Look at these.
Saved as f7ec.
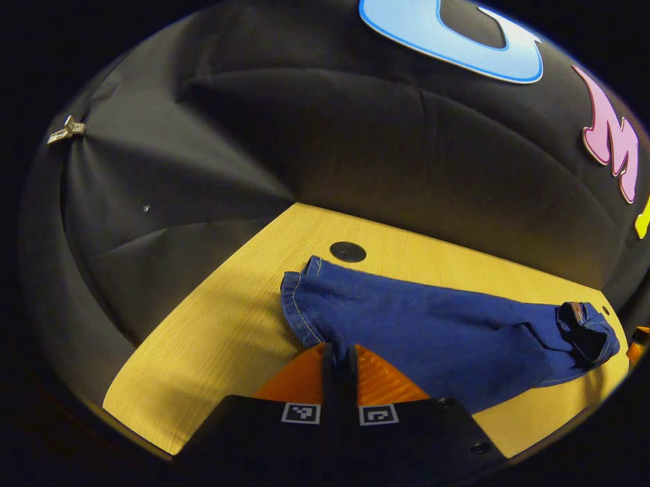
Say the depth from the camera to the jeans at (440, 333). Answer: 0.173 m
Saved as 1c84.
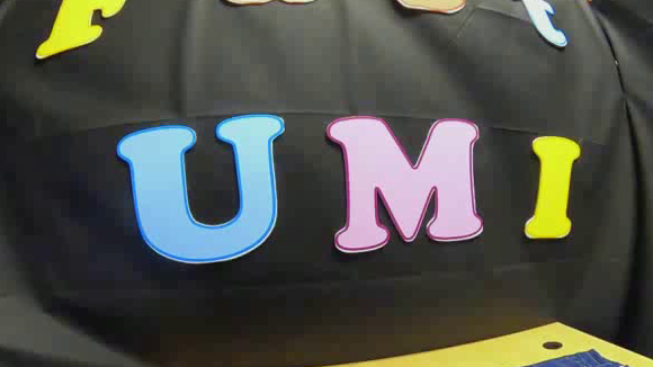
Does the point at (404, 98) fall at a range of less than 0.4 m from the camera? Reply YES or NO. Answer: NO
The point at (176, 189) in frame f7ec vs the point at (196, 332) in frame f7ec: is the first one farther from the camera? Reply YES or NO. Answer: YES
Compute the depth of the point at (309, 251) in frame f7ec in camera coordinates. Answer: 0.285 m
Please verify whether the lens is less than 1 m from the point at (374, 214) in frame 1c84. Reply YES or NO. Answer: YES
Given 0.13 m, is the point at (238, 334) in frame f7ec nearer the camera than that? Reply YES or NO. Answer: NO
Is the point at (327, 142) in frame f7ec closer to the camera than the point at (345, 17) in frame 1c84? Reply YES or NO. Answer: YES
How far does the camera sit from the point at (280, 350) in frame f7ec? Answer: 0.155 m
